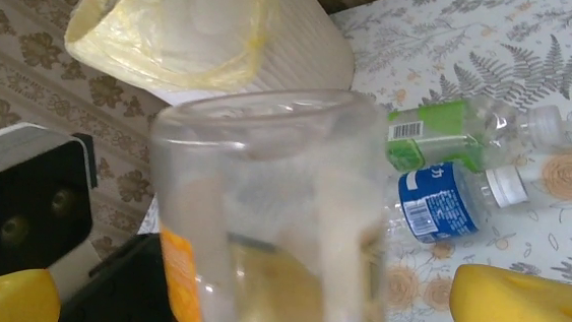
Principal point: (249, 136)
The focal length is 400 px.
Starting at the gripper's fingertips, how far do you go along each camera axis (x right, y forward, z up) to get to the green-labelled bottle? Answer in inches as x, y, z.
(6.5, 10.2, 1.4)
